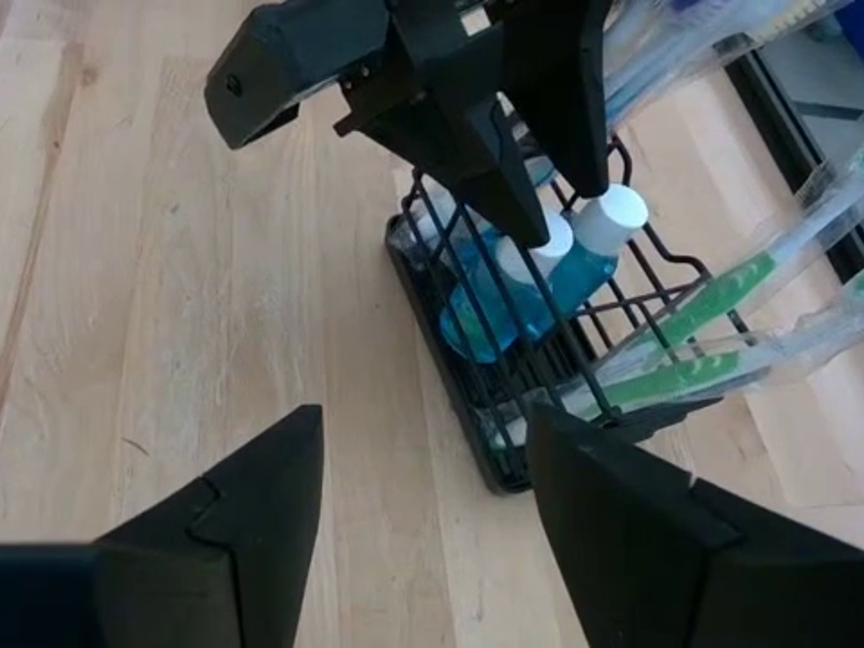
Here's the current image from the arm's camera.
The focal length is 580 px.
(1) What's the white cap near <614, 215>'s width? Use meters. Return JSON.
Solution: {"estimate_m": 0.029}
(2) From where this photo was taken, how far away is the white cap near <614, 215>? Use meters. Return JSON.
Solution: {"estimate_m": 0.224}
